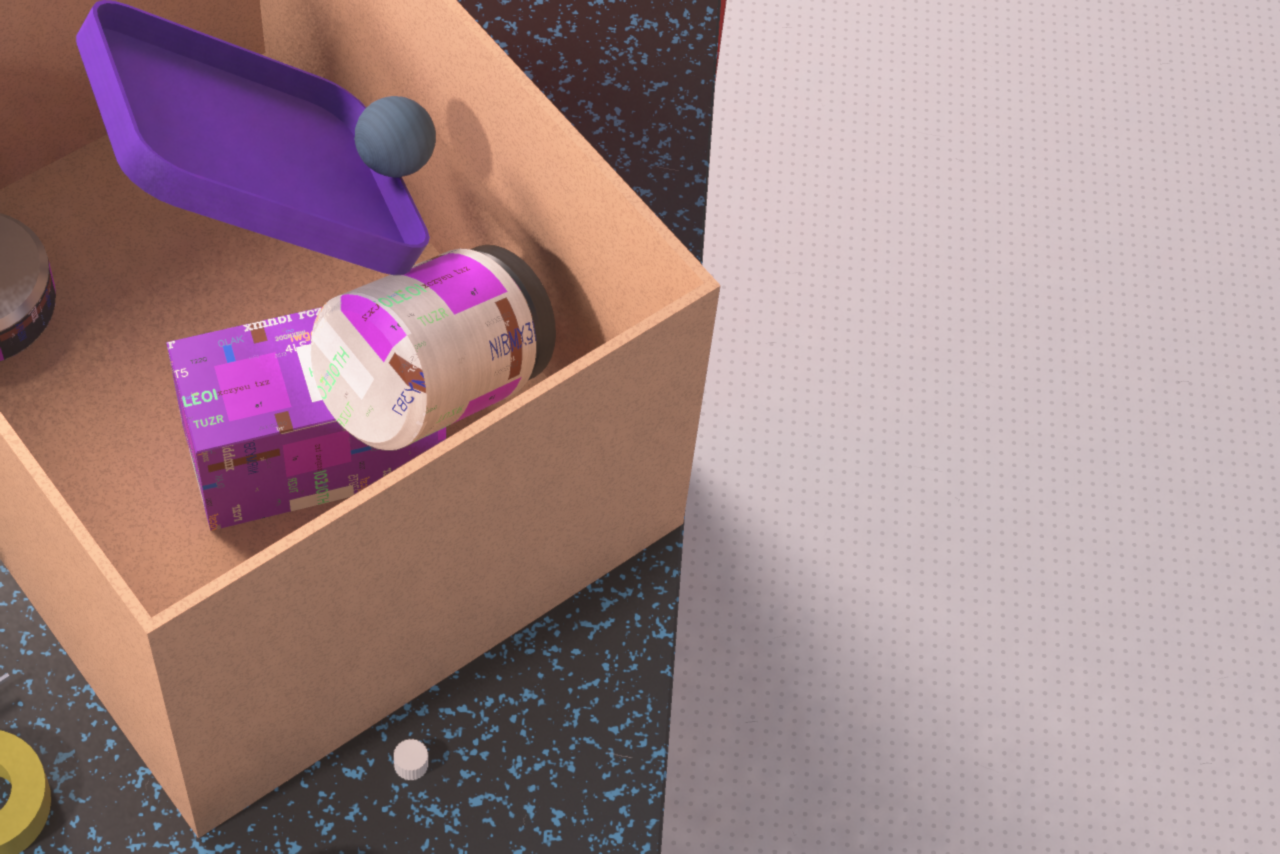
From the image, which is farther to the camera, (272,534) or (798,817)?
(798,817)

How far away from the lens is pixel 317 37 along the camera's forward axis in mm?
1328

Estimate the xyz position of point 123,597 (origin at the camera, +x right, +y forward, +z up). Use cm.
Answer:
(-21.2, 97.9, -7.0)

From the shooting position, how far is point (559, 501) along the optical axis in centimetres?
114.1

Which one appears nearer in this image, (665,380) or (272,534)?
(665,380)

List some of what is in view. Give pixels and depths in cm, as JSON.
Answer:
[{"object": "ball", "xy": [395, 136], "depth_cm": 115.4}, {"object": "cap", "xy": [411, 759], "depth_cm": 117.4}]

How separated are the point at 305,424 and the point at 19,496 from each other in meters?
0.168

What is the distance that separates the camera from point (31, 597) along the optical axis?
1.208 meters

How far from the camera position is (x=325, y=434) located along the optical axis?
1.199 metres

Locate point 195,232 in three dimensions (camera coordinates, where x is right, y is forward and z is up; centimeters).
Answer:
(-25.0, 134.3, 10.9)

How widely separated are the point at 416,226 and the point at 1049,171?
132.5cm

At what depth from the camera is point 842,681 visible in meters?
2.061

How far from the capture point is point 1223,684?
2082 mm

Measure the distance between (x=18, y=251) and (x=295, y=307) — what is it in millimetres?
151

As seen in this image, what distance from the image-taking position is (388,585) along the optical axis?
1.086 meters

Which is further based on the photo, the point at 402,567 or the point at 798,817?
the point at 798,817

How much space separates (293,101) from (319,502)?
0.209 m

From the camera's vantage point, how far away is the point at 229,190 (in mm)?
1069
